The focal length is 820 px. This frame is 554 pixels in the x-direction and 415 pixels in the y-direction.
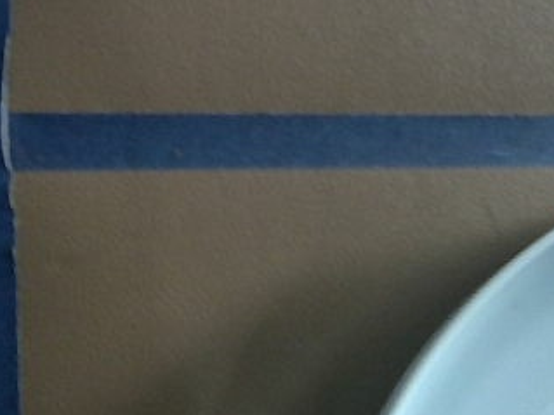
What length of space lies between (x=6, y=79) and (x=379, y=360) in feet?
0.325

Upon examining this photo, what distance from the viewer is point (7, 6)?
159 mm

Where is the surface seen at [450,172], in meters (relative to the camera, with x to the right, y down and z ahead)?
(0.039, -0.008, 0.184)

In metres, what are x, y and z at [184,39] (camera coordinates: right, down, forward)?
(-0.019, -0.034, 0.167)

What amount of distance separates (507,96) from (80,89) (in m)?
0.094

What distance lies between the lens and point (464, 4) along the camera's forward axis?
182 millimetres

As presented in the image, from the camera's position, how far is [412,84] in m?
0.180

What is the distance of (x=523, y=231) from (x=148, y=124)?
0.089 m

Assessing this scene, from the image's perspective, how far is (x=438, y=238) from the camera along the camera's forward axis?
18.5 cm

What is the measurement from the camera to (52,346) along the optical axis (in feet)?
0.542

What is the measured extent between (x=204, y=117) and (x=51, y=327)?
0.053 m

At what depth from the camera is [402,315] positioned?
0.184m

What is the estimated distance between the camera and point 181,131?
0.169m

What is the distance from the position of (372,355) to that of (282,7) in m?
0.078

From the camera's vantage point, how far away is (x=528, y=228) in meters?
0.190

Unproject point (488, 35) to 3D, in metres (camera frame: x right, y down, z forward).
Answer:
(0.047, -0.038, 0.184)

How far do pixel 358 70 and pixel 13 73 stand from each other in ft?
0.233

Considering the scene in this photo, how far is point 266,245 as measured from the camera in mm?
175
